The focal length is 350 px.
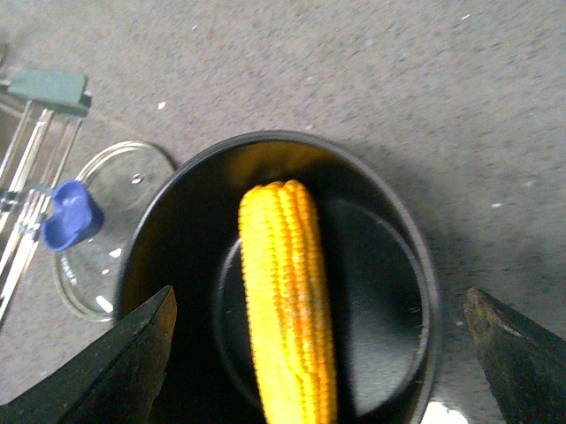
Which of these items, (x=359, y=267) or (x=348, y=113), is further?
(x=348, y=113)

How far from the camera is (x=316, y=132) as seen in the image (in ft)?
0.846

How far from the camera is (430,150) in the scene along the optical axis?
0.714 feet

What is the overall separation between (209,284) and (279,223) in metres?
0.087

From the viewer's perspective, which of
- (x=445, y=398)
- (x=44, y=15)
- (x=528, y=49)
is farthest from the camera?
(x=44, y=15)

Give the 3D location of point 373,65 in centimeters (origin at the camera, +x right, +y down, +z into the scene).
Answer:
(6.4, -10.7, 24.8)

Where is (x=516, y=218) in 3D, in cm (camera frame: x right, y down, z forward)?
(12.7, 0.1, 19.0)

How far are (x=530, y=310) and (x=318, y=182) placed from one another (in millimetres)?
130

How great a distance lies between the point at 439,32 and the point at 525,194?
121mm

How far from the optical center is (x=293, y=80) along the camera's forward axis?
279mm

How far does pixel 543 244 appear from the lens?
18.2 cm

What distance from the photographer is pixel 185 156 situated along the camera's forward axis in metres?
0.317

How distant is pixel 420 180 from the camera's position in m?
0.216

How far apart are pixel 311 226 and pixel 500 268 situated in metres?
0.105

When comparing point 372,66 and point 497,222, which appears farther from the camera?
point 372,66

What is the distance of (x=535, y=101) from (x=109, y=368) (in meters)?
0.239

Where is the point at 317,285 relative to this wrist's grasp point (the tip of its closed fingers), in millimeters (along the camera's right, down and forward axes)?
(11, 17, 99)

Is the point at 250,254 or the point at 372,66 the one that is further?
the point at 372,66

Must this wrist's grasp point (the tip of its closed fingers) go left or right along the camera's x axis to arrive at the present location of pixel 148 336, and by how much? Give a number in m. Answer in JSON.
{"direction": "left", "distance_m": 0.040}

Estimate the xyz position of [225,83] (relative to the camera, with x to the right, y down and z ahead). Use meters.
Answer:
(-0.051, -0.119, 0.313)

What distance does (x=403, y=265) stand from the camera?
20.7 cm

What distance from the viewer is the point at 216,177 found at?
0.205 m

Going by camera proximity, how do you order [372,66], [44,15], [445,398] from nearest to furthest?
[445,398] < [372,66] < [44,15]

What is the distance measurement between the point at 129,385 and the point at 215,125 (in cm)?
26.0

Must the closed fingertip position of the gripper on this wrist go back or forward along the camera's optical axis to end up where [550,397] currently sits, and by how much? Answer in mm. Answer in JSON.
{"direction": "back", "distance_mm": 28}

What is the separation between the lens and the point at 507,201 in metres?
0.194

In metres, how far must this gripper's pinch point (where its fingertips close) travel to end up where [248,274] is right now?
0.111
